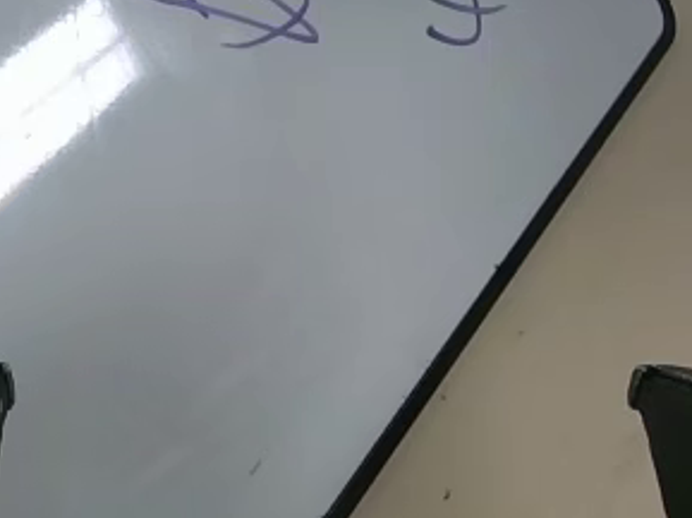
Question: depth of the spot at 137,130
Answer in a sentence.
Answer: The spot at 137,130 is at a depth of 18.9 cm.

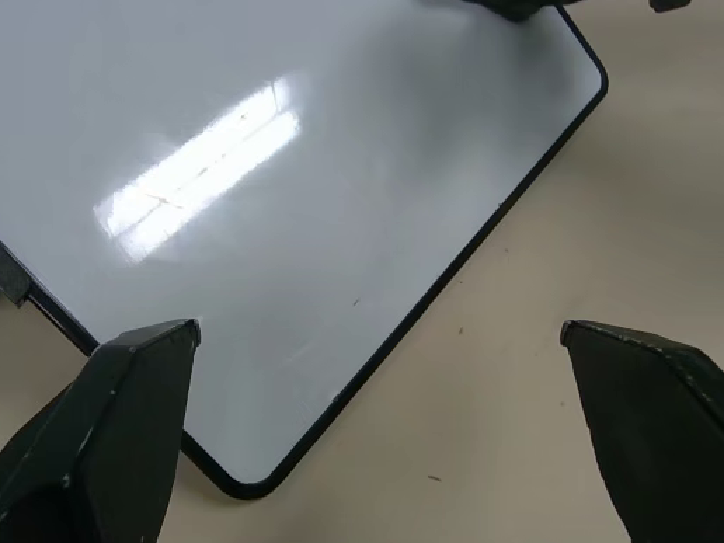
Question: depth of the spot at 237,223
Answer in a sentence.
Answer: The spot at 237,223 is at a depth of 18.5 cm.

